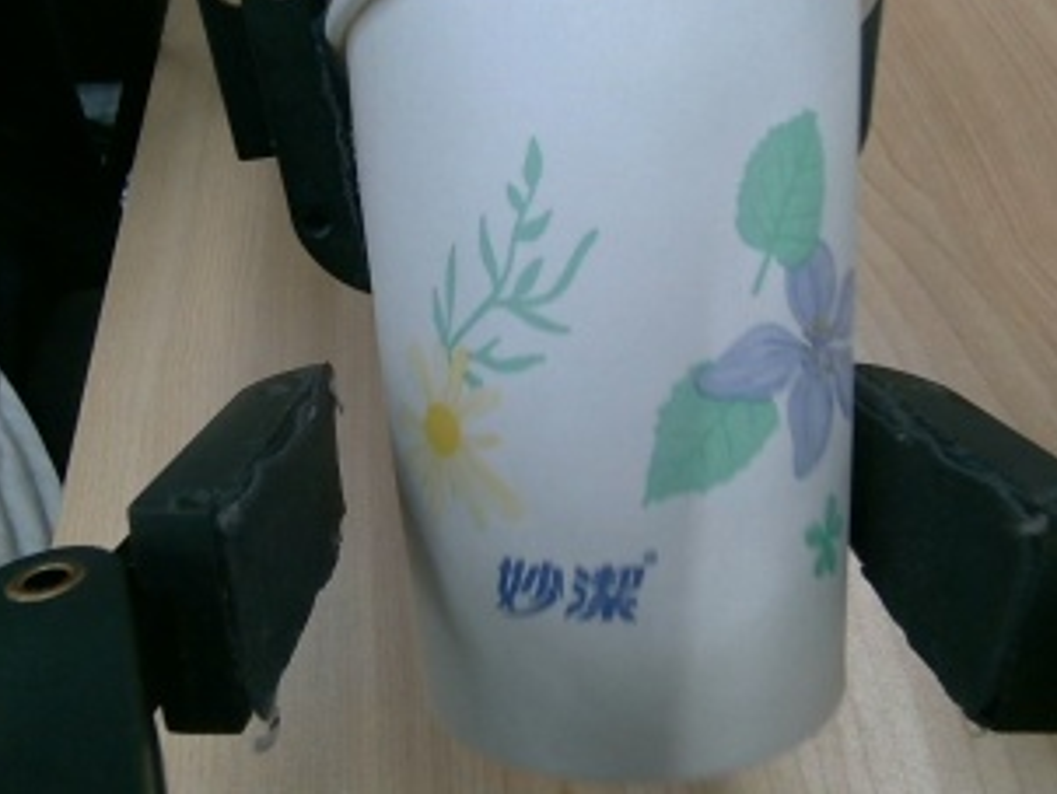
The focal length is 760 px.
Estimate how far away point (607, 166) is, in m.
0.066
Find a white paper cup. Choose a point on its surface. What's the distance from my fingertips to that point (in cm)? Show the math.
Where the fingertips would meet: pixel (583, 418), depth ≈ 11.2 cm
White paper cup: pixel (603, 99), depth ≈ 6.5 cm
Forward = object depth - fingertip depth = 6.5 - 11.2 = -4.7 cm
Right of the fingertips ≈ -0.2 cm
Down from the fingertips ≈ -3.0 cm
Distance = √(forward² + right² + down²) = √((-4.7)² + (-0.2)² + (-3.0)²) = 5.6 cm
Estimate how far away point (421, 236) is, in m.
0.073
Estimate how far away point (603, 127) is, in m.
0.065
